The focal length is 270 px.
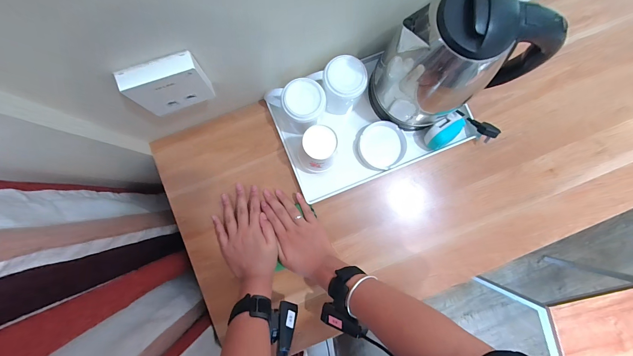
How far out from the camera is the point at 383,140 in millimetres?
499

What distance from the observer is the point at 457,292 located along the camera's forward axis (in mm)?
1234

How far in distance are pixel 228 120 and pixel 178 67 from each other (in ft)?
0.686

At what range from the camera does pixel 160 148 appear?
48.3 cm

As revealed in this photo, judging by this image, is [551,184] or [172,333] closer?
[172,333]

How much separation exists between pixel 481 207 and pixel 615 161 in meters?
0.283

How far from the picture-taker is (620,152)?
538 millimetres

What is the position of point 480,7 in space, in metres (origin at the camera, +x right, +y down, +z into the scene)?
(0.173, -0.179, 0.288)

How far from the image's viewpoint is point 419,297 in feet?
1.617

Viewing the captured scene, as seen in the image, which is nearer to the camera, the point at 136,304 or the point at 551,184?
the point at 136,304

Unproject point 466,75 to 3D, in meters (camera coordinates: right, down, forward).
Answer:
(0.200, -0.136, 0.363)

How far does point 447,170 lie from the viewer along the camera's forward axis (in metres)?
0.518

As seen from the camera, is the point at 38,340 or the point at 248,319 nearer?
the point at 38,340

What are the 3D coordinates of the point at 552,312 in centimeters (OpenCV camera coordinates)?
(70.0, 40.0, 81.3)

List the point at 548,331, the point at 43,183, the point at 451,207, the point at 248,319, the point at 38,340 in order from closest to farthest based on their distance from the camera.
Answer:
the point at 38,340, the point at 248,319, the point at 43,183, the point at 451,207, the point at 548,331

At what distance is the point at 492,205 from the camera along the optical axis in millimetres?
518

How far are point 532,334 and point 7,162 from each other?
5.859 ft

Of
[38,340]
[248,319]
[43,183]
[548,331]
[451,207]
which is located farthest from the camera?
[548,331]

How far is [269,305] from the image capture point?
400 millimetres

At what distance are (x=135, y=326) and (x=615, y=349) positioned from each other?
1232 millimetres

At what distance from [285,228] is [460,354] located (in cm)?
29.3

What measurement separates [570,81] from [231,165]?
69.0 cm

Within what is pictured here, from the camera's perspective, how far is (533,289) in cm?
124.4
